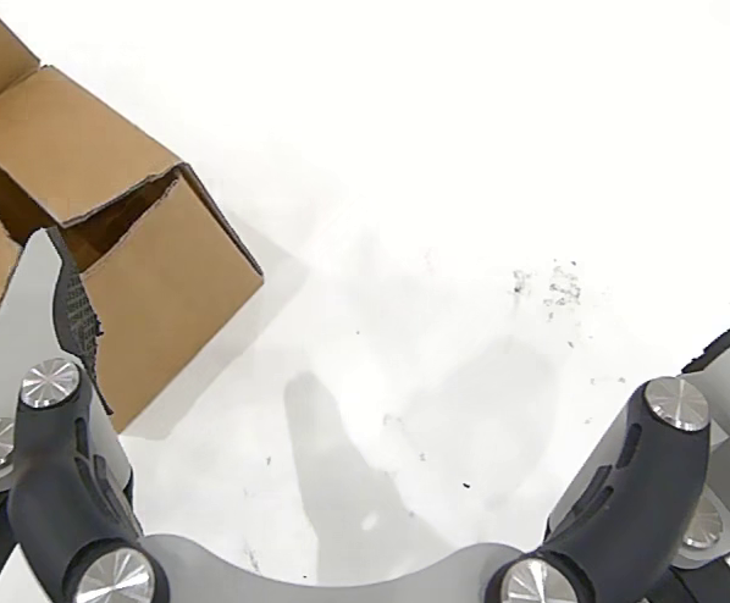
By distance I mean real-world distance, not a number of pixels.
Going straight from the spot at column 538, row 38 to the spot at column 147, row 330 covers 206 mm.
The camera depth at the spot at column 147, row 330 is 203 mm.
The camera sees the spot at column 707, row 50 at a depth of 238 mm.
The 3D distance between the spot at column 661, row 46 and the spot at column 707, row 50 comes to 19 mm.
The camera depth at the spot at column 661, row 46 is 242 mm.
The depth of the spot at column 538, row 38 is 255 mm.
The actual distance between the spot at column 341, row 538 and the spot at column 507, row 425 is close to 64 mm.
